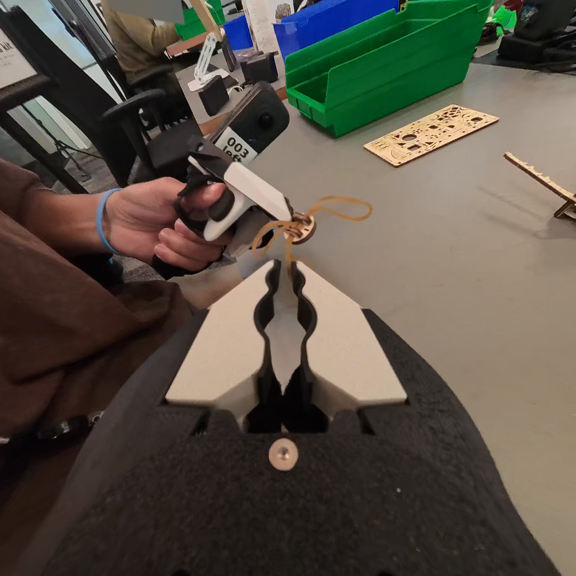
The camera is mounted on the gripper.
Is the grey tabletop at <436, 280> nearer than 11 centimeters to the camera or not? No
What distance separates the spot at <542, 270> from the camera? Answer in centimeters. Approximately 20.8 centimeters.
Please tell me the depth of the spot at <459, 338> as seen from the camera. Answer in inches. Maybe 7.6 inches.
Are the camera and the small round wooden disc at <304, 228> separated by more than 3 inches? Yes
